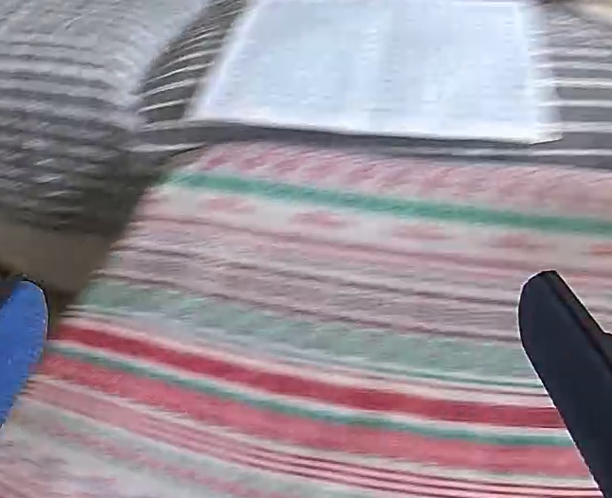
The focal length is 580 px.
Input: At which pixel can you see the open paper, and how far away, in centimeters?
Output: 380,67, 47 cm
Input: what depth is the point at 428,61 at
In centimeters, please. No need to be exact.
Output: 47
